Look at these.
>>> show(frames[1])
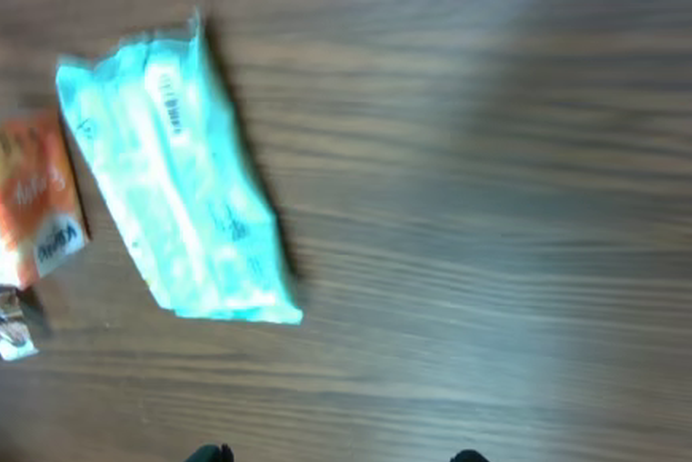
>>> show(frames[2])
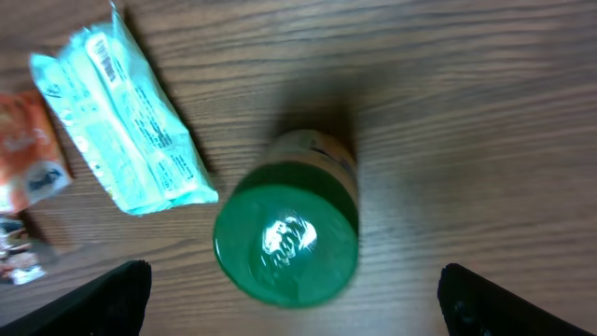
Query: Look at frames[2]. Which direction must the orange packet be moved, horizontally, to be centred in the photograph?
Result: right
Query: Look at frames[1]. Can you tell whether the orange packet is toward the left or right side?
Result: left
